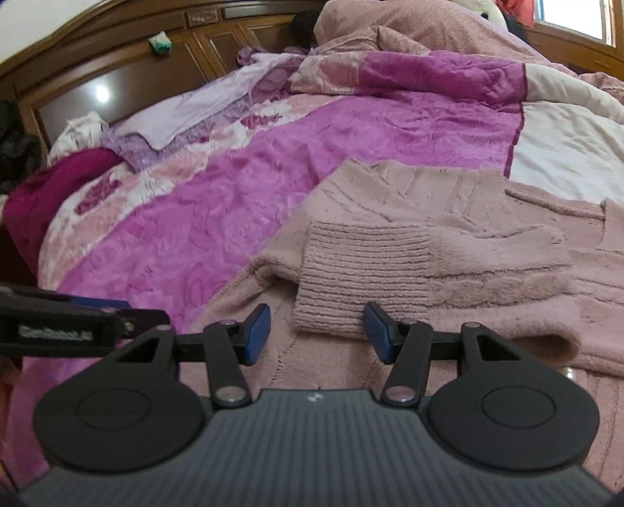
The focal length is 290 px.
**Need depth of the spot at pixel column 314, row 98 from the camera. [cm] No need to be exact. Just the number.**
68

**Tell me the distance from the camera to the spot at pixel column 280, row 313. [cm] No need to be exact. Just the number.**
19

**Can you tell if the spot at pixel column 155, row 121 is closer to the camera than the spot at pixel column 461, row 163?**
No.

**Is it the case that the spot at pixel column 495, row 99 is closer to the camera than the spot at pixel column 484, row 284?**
No.

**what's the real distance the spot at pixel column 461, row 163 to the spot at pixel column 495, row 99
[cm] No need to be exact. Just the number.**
33

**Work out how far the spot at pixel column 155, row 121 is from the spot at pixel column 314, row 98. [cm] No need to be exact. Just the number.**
39

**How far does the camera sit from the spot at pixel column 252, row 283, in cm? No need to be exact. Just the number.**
20

